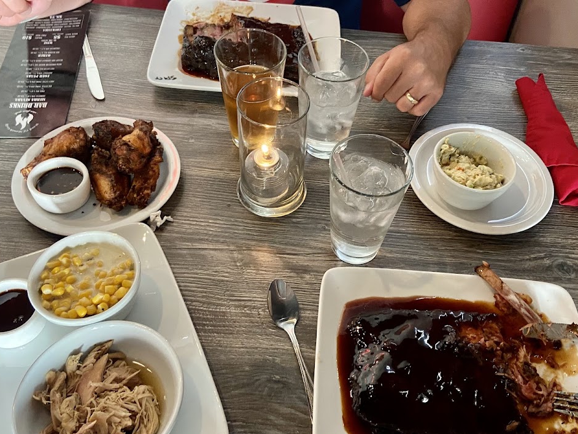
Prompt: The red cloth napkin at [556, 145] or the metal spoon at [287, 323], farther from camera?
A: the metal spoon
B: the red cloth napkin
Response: B

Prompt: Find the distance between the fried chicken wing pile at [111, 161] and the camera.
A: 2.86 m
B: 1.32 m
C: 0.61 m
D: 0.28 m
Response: C

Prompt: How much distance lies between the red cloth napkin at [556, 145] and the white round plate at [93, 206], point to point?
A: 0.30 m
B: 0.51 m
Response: B

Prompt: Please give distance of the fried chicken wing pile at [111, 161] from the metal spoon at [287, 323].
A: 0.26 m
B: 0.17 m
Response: A

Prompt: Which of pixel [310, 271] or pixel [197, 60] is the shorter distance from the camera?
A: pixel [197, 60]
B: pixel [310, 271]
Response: B

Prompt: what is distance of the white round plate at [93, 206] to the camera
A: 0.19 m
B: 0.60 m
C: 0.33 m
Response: B

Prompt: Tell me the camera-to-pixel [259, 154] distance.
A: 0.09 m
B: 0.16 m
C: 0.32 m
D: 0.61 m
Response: D

